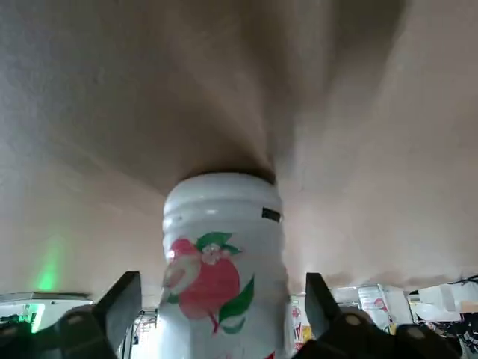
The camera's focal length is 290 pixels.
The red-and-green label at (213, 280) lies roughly four centimetres from the fingertips.
